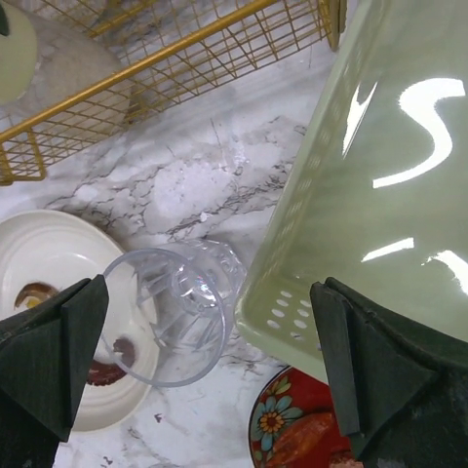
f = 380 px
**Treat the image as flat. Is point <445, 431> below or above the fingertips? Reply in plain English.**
Point <445, 431> appears below the fingertips in the image.

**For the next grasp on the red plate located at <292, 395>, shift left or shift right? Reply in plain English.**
The red plate located at <292, 395> lies to the gripper's right.

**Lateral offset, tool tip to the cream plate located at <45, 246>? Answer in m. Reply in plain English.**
In the left-right direction, the cream plate located at <45, 246> is displaced from the claw by 0.151 m left.

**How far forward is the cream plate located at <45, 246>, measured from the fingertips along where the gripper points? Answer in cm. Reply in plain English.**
Along where the gripper points, the separation between its tips and the cream plate located at <45, 246> is 12.8 cm.

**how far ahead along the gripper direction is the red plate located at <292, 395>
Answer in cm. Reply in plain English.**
The approach depth from the fingertips to the red plate located at <292, 395> is about 1.3 cm.

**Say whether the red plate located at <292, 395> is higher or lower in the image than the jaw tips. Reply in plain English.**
The red plate located at <292, 395> is lower in the image.

